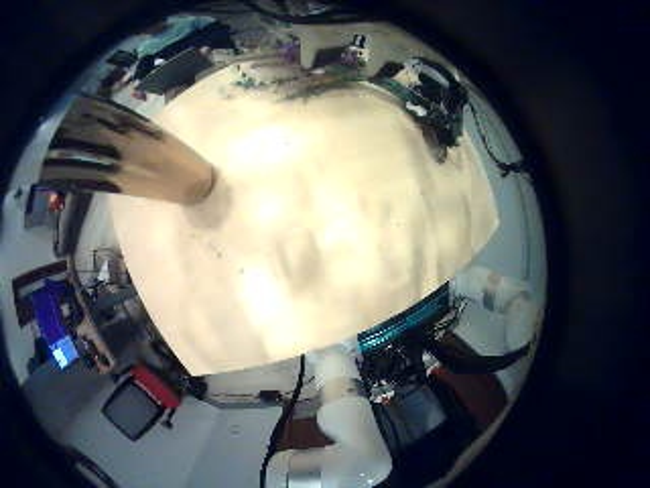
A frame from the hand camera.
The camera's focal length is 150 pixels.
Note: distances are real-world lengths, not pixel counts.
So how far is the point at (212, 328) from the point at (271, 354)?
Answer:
I'd say 15.2 centimeters.
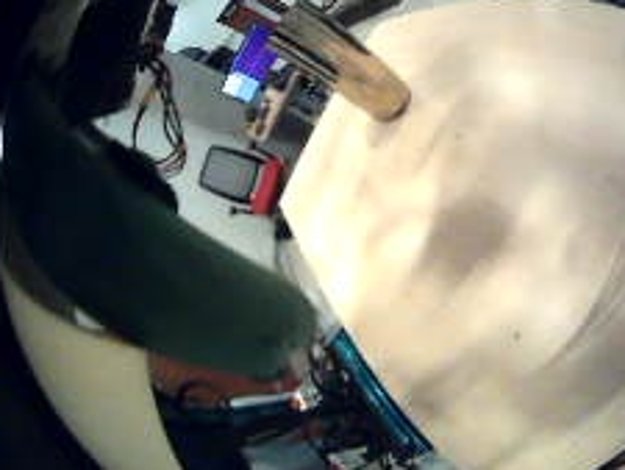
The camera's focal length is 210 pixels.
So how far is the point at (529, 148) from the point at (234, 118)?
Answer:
I'd say 278.8 centimeters.
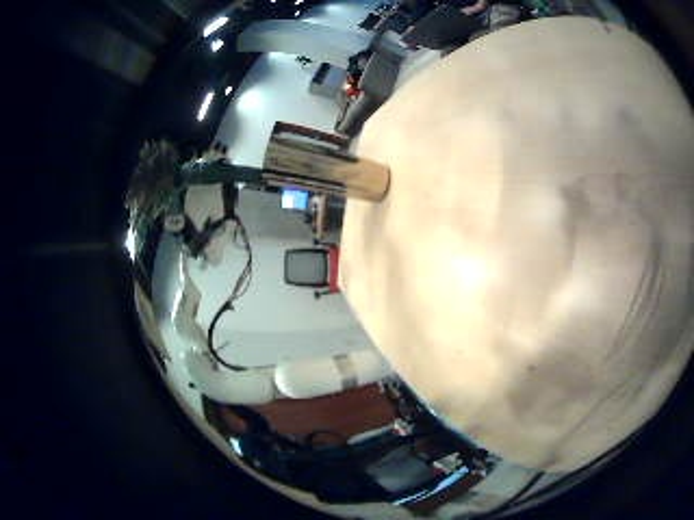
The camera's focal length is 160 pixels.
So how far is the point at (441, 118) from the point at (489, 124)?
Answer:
I'd say 11.2 centimeters.
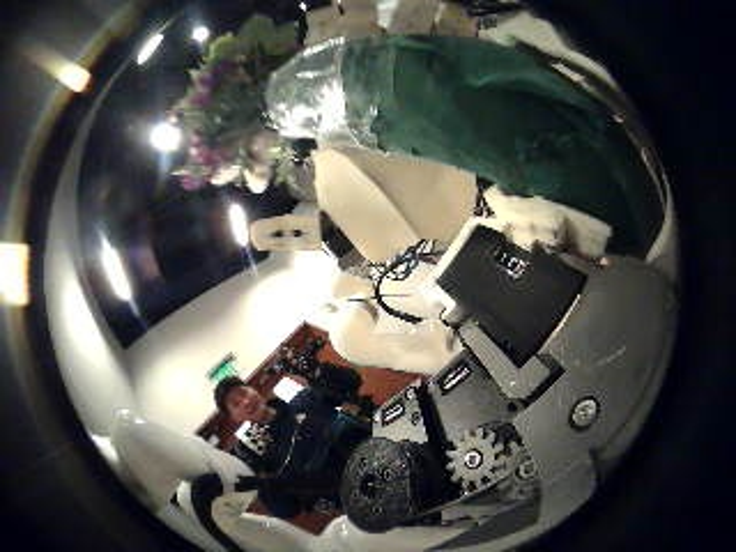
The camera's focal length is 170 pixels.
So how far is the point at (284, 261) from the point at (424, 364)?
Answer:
I'd say 290.6 centimeters.
